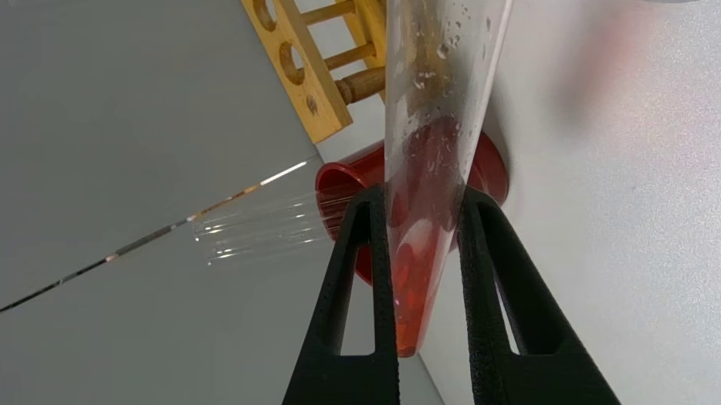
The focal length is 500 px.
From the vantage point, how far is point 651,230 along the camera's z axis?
23.4 centimetres

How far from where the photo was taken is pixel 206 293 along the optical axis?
43.3 cm

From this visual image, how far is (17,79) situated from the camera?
1.269 ft

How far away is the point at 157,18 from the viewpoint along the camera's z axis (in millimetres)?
432

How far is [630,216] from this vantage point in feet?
0.787

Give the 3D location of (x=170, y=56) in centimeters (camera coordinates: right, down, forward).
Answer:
(-16.1, -12.4, 43.4)

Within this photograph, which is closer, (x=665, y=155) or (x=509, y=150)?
(x=665, y=155)

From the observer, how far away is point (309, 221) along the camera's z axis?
477 millimetres

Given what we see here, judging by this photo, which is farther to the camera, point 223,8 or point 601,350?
point 223,8

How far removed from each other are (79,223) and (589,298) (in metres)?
0.374

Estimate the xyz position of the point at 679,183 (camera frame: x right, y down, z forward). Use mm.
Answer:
(141, -9, 212)

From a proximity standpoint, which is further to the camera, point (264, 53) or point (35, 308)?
point (264, 53)

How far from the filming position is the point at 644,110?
0.212 meters

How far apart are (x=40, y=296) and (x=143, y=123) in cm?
15.6

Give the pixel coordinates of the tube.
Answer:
(433,139)

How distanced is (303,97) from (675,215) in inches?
7.45

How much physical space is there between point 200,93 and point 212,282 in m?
0.165

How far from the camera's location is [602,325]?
0.287 m
